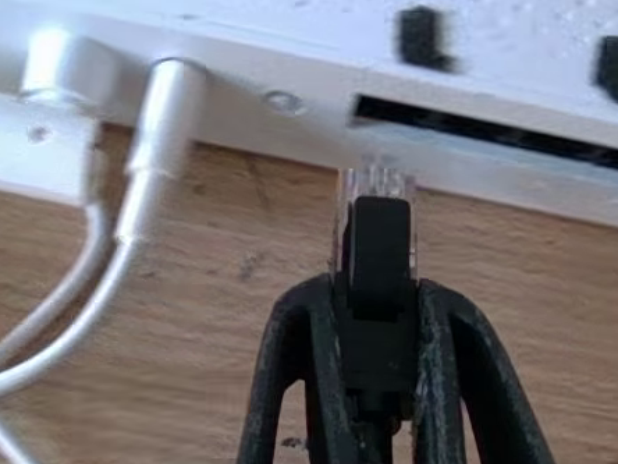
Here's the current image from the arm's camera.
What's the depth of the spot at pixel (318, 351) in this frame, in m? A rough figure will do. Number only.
0.11

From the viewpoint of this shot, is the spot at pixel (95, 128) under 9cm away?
Nope.

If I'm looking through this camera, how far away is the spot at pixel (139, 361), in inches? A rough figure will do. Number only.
6

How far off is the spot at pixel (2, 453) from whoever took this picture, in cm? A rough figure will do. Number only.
14

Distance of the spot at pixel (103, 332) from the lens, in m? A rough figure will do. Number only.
0.15

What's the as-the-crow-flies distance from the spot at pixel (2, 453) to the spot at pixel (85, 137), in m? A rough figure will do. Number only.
0.05

